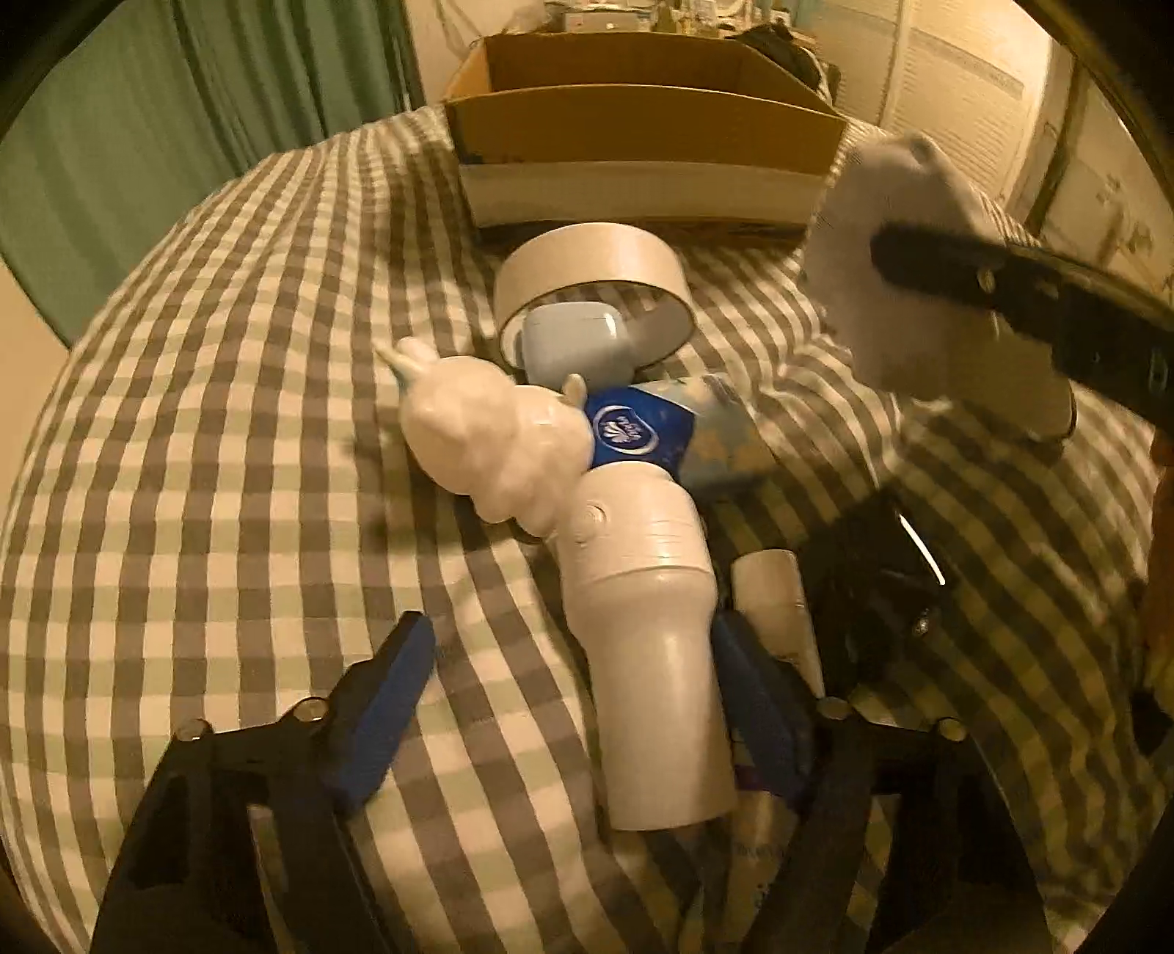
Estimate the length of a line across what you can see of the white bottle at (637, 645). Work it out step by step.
Physical span ≈ 3.0 cm
Edge pixels: (585, 652), (709, 636)
Span in pixels = √((709 - 585)² + (652 - 636)²) = 125 px
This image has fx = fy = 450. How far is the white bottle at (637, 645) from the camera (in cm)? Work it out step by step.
Depth = focal length · physical span / span in pixels = 450 · 3.0 / 125 = 10.8 cm
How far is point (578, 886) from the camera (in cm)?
7.8
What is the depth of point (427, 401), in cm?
10.5
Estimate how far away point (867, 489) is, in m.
0.140
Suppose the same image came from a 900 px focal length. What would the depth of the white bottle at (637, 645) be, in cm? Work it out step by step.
Depth = focal length · physical span / span in pixels = 900 · 3.0 / 125 = 21.6 cm
